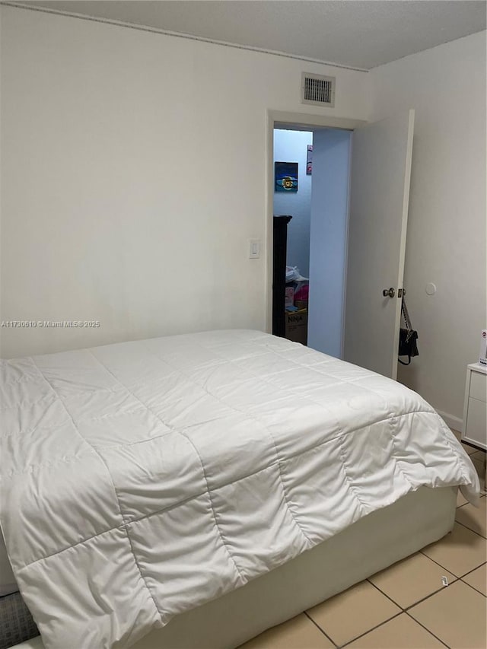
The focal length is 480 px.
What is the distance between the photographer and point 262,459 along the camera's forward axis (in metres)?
1.61

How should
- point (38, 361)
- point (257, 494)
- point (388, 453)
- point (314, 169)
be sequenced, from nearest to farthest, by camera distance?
point (257, 494)
point (388, 453)
point (38, 361)
point (314, 169)

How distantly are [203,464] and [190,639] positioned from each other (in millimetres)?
532

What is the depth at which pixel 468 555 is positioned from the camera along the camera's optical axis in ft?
6.73

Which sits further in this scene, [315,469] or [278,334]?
[278,334]

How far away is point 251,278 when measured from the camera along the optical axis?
3.30 metres

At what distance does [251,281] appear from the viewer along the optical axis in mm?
3301

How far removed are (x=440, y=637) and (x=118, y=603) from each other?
3.66 feet

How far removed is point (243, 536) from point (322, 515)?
0.31 meters

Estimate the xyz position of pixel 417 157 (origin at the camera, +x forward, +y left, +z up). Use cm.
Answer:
(323, -116, 111)

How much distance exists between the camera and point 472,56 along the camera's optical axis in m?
2.79

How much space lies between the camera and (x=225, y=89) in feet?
9.79

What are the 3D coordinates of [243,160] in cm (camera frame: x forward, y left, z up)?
(312, 0, 106)

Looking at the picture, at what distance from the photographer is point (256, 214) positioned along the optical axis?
3234mm

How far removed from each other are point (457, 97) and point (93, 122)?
2.14 m

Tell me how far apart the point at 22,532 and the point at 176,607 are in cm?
47

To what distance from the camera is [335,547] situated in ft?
5.82

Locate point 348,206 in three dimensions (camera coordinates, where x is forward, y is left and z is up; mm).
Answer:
(3777, -817, 921)

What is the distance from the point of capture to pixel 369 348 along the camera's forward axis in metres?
3.50

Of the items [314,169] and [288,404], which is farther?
[314,169]

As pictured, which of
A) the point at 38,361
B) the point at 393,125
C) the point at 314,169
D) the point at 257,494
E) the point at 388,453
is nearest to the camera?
the point at 257,494

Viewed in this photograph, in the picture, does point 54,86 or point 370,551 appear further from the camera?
point 54,86

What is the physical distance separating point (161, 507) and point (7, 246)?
1.76m
